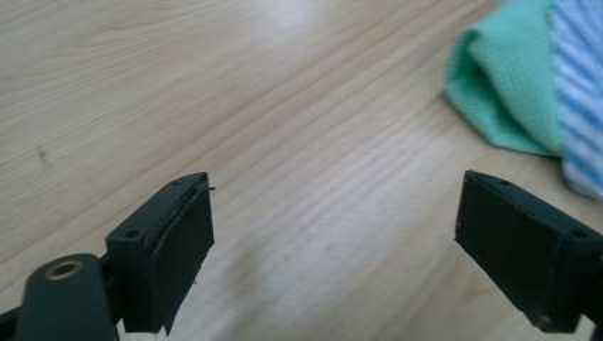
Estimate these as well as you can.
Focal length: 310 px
Prompt: From this vantage point, how far off is the cloth at [519, 85]?
Response: 0.140m

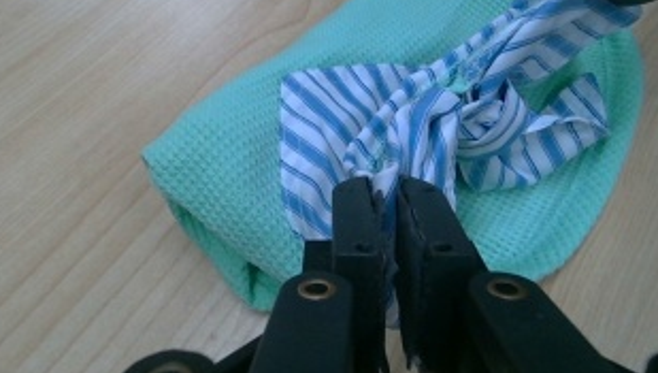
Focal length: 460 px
Prompt: From this vantage point, how far off is the surface at [105, 126]?
Response: 0.182m

